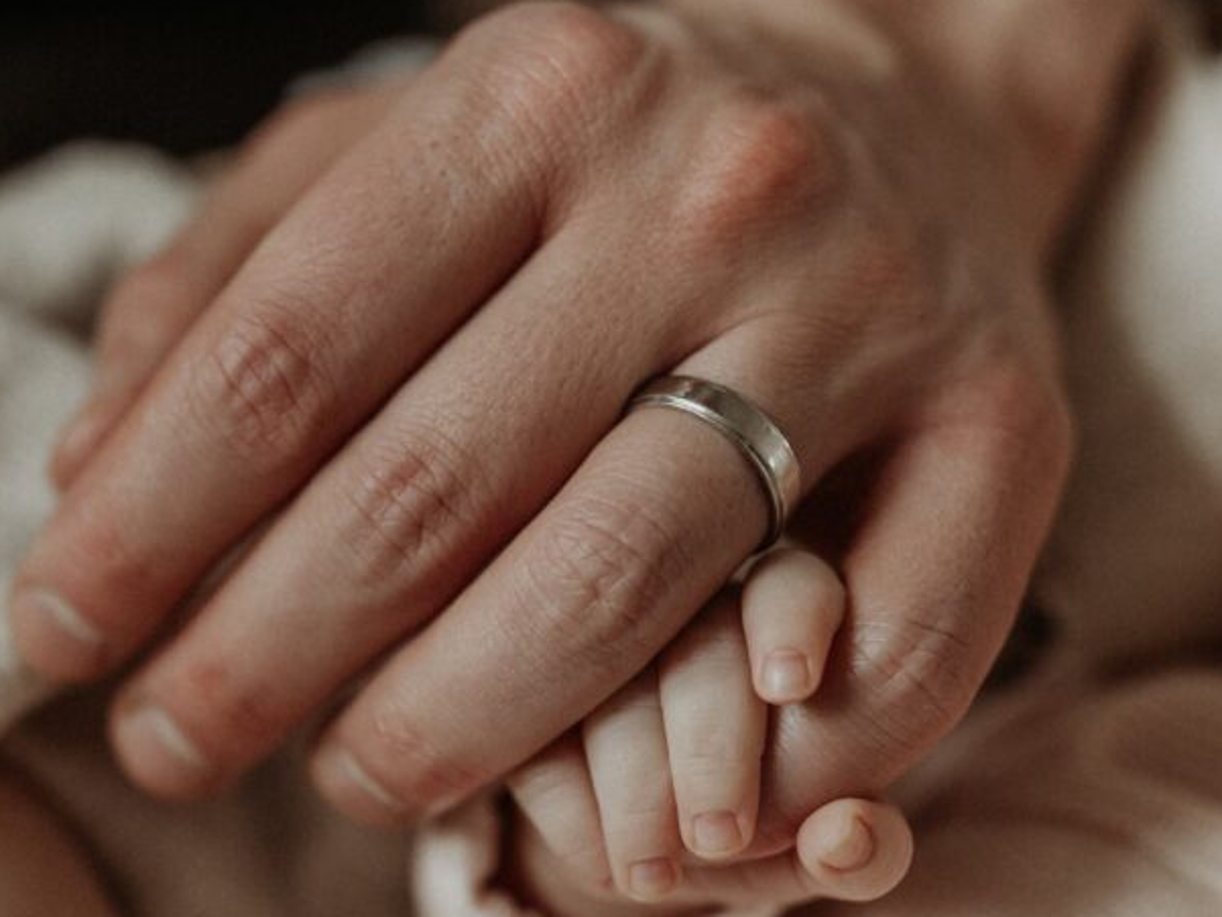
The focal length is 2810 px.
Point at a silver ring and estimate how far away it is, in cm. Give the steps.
Location: (737, 434)
Opposite edges: (657, 377), (800, 499)
Span in pixels = sqrt((800 - 657)^2 + (499 - 377)^2) = 188 px
True span ≈ 2.1 cm
Depth = focal length * true span / span in pixels = 2810 * 2.1 / 188 = 31.4 cm
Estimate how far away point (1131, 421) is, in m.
0.394
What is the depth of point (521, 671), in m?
0.313
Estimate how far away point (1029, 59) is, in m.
0.406
